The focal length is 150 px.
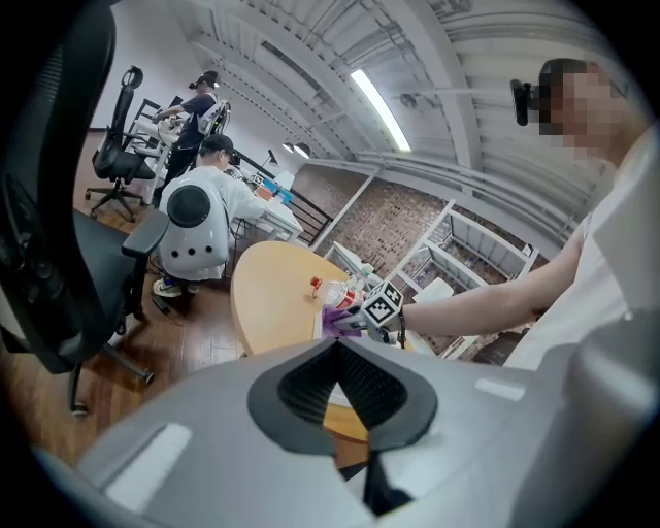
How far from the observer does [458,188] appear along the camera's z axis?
1.893 metres

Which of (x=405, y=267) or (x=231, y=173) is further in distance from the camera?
(x=405, y=267)

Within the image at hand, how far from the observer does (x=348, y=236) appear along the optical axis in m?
3.164

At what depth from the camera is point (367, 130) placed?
2.551 meters

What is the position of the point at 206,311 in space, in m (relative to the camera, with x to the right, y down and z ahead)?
(-0.956, 0.377, 0.964)

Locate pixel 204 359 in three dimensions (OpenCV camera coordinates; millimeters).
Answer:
(-791, 600, 706)

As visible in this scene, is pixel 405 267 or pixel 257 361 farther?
pixel 405 267

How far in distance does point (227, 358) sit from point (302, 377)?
1176mm

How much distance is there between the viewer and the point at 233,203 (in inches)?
30.26

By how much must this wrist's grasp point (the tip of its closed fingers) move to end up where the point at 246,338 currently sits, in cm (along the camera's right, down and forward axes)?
(-16.7, 8.9, 14.1)

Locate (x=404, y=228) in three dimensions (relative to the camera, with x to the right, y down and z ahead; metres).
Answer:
(1.167, -0.554, 2.363)

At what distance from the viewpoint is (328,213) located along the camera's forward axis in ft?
12.664

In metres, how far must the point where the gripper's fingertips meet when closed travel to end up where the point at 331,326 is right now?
0.340

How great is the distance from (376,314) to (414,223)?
2393 millimetres

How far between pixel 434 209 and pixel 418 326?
2.439m

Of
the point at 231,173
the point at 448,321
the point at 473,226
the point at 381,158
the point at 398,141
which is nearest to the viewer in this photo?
the point at 448,321

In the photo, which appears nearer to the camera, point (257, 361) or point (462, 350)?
point (257, 361)

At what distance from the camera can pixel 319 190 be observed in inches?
180.56

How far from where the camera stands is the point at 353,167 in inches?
151.03

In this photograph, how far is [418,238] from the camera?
2159mm

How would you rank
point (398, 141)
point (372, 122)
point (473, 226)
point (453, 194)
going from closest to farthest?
point (473, 226)
point (398, 141)
point (453, 194)
point (372, 122)

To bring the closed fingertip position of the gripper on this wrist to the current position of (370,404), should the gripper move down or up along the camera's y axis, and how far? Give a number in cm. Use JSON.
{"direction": "down", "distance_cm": 2.7}

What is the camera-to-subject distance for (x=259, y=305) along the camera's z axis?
343mm

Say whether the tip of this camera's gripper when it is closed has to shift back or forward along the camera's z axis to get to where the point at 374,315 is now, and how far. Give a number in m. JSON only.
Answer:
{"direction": "forward", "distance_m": 0.232}

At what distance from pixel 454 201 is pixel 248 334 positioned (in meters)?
1.963

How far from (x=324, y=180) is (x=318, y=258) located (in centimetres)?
444.2

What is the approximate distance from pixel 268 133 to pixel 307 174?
6.387ft
